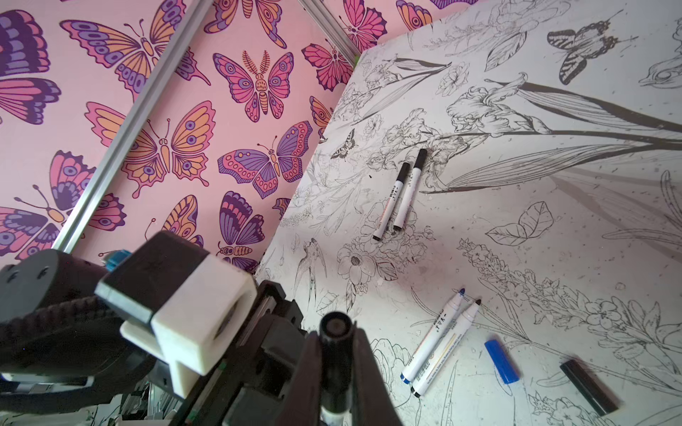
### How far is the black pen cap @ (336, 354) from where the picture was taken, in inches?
3.3 inches

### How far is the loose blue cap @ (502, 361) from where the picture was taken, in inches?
9.1 inches

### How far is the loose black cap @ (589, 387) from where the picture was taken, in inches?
7.5 inches

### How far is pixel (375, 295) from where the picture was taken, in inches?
14.6 inches

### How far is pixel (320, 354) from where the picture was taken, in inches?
3.1 inches

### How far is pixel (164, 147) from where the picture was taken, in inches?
22.3 inches

